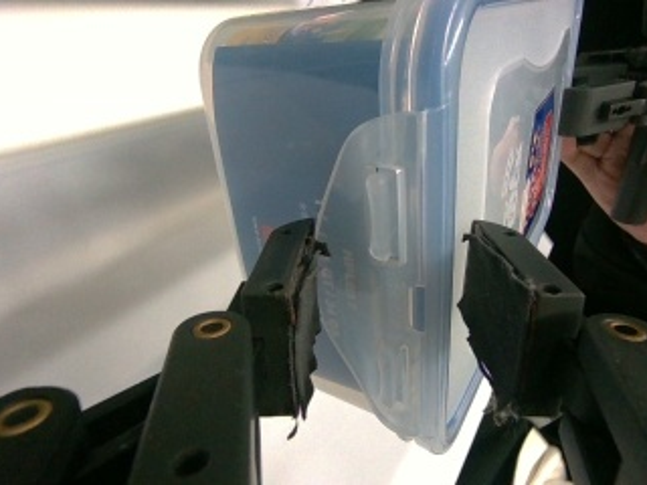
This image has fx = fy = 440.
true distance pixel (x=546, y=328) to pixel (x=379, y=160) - 5 cm
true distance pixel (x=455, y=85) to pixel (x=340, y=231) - 5 cm
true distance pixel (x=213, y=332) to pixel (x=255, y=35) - 8 cm
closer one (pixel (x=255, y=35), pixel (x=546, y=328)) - Pixel (x=546, y=328)
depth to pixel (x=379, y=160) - 10 cm
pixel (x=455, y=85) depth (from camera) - 9 cm
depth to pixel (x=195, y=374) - 6 cm
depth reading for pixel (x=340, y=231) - 12 cm
